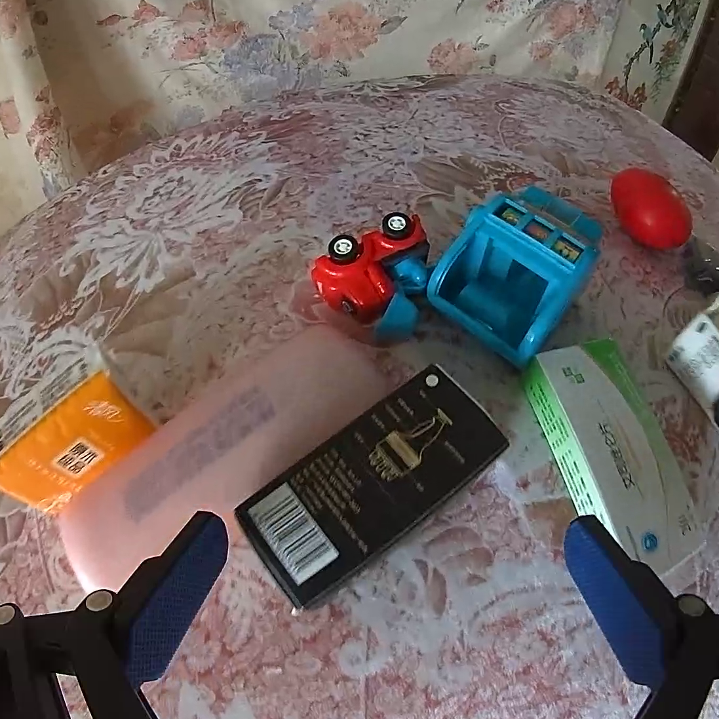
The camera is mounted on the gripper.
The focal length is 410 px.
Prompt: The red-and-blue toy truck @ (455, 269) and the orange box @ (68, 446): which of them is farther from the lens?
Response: Ranking the red-and-blue toy truck @ (455, 269) and the orange box @ (68, 446) by depth, the farther comes out as the red-and-blue toy truck.

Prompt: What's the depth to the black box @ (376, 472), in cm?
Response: The distance from the camera to the black box @ (376, 472) is 11.9 centimetres.

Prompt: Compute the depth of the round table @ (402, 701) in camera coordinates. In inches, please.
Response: The round table @ (402, 701) lies at roughly 4.5 inches from the camera.

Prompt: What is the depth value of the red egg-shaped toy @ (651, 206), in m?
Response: The red egg-shaped toy @ (651, 206) has a depth from the camera of 0.200 metres.

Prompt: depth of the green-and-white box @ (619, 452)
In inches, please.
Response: The green-and-white box @ (619, 452) sits 5.6 inches from the camera.

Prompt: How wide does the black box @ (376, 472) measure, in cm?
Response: The span of the black box @ (376, 472) from edge to edge is 3.7 centimetres.

